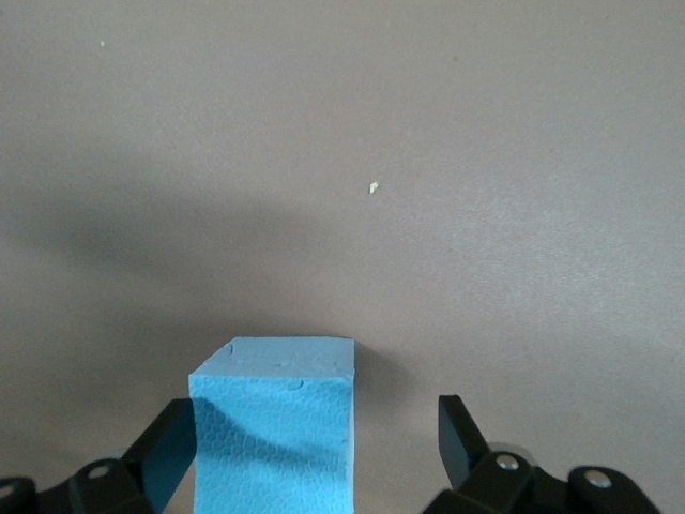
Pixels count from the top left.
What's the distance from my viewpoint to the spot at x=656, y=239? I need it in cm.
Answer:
About 19.9 centimeters
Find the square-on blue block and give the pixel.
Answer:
x=273, y=423
